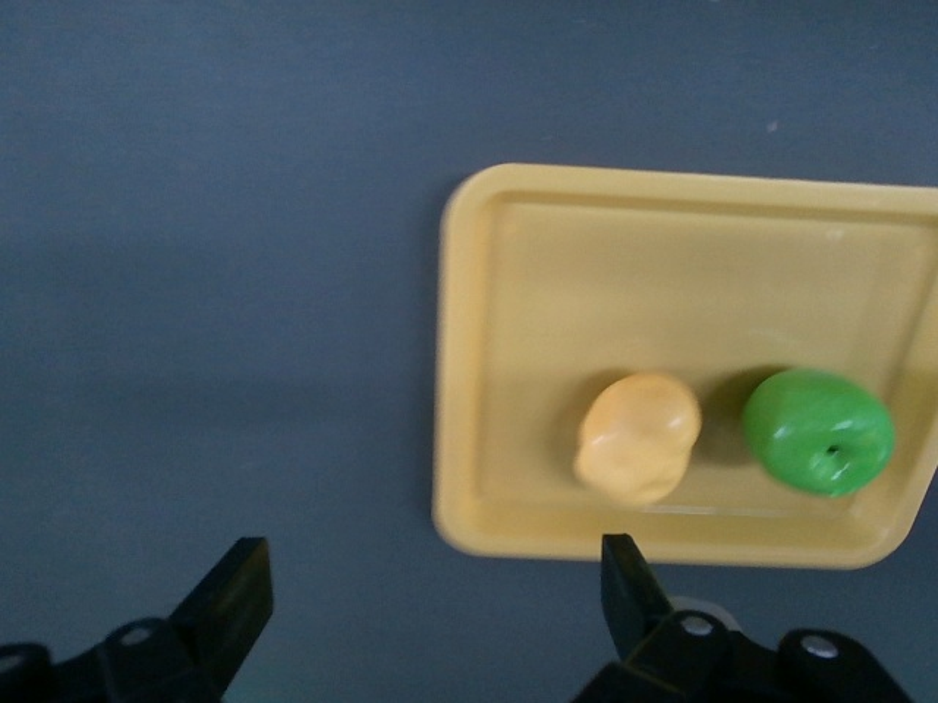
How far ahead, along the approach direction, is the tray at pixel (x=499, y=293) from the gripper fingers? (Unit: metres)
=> Looks like 0.201 m.
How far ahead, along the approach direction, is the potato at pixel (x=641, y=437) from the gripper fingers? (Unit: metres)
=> Looks like 0.185 m.
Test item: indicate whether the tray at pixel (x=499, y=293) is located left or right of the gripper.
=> Looks like right.
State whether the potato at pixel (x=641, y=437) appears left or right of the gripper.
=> For the potato at pixel (x=641, y=437), it's right.
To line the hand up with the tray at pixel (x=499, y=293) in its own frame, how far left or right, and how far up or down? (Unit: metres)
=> It's 0.026 m to the right and 0.085 m up in the gripper's frame.
